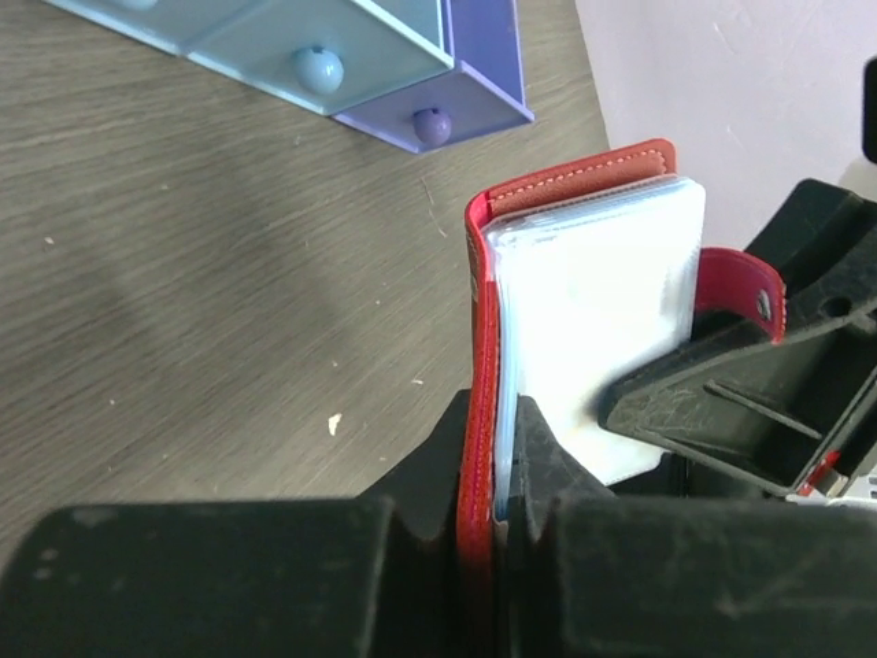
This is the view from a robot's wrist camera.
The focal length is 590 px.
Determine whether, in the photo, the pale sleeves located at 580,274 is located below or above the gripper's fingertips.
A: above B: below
A
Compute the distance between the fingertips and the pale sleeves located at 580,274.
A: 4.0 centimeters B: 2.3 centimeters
A
